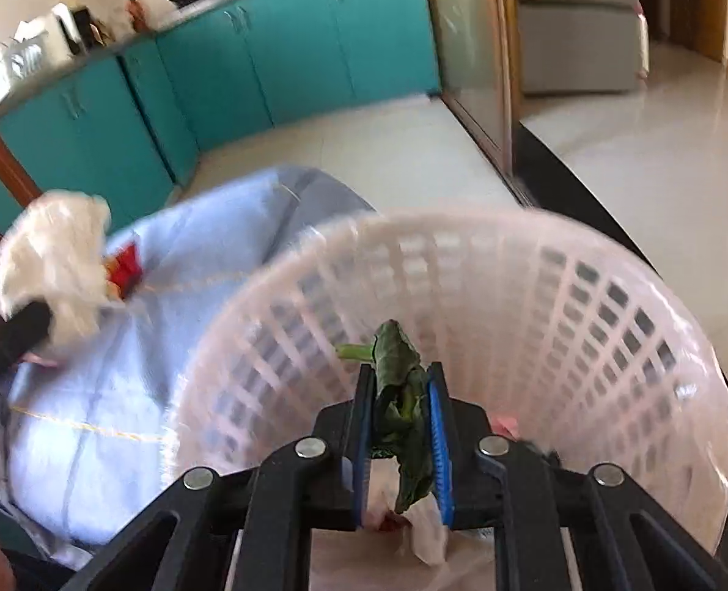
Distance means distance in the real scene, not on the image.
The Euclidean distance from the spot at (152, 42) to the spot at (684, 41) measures 482.9 cm.
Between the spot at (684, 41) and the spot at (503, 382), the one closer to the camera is the spot at (503, 382).
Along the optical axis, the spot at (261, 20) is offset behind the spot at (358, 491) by 120.8 cm.
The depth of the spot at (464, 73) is 118.5 cm.
